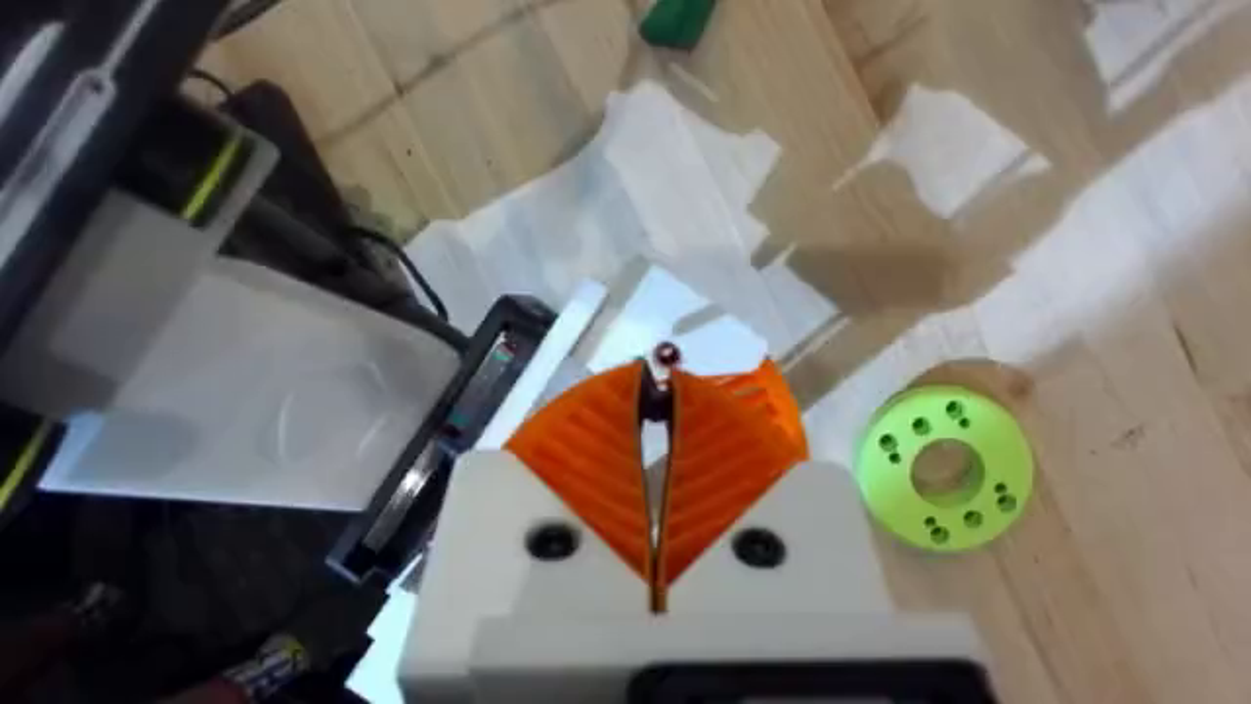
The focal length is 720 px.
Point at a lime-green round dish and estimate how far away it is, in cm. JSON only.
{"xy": [952, 519], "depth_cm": 38.1}
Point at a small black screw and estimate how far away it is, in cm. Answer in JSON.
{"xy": [757, 544], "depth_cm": 11.6}
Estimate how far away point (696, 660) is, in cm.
9.0
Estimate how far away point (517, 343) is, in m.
0.233
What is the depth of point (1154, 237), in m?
0.373
